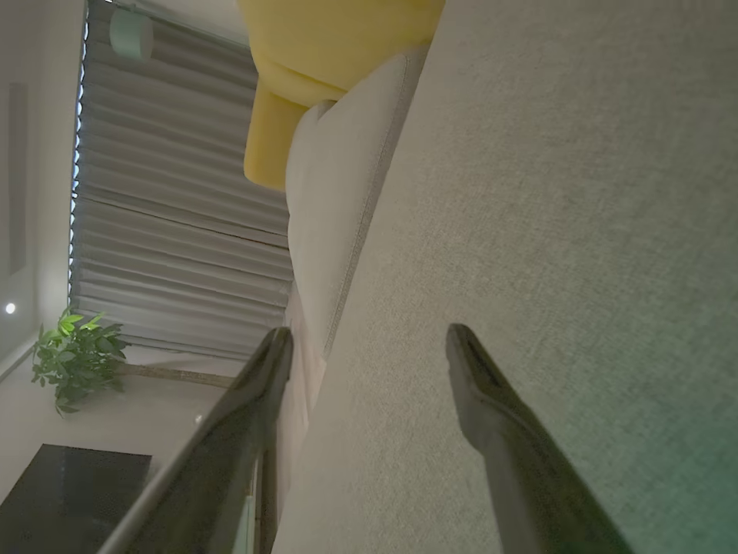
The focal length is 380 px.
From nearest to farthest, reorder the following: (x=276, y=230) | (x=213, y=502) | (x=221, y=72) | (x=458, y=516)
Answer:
(x=213, y=502), (x=458, y=516), (x=221, y=72), (x=276, y=230)

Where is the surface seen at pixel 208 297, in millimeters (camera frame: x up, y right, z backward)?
(-209, -1629, -3821)

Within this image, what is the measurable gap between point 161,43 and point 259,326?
2597 millimetres

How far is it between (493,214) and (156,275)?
406.6 cm

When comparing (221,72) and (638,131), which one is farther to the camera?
(221,72)

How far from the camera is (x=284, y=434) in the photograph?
101.00 inches

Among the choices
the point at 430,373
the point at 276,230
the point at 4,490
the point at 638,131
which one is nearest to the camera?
the point at 638,131

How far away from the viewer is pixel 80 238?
3.422 metres

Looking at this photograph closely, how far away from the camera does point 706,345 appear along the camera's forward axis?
0.097 metres

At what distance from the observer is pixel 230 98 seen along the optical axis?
130.61 inches

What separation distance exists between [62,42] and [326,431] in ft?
12.925

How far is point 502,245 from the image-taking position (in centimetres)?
17.9

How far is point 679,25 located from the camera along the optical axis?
12.5cm

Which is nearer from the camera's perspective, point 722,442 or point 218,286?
point 722,442

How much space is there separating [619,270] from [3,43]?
3794 millimetres

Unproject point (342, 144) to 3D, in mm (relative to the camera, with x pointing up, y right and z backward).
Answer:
(259, -53, -768)

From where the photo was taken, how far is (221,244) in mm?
3681

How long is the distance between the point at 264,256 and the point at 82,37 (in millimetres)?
2195

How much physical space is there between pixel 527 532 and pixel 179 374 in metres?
3.767

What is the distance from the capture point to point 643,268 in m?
0.117

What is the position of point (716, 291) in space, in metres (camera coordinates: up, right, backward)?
(-0.004, 0.092, -0.098)

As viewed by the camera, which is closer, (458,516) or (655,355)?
(655,355)

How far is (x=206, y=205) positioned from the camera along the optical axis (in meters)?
3.549
